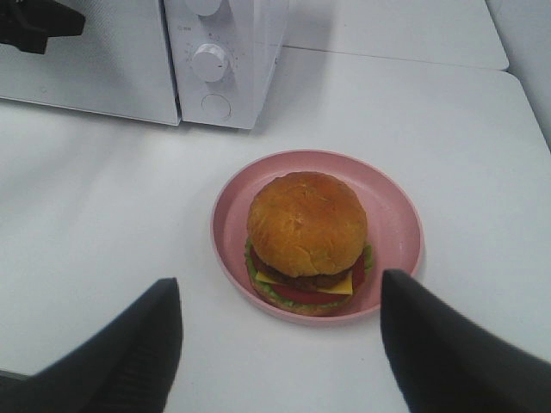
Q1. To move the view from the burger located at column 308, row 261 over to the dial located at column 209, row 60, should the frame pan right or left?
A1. Left.

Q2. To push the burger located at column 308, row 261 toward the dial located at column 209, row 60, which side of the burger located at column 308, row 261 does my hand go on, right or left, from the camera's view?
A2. Right.

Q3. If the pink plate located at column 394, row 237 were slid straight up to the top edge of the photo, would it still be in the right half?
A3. Yes.

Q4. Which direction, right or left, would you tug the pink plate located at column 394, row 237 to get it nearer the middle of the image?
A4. Left.

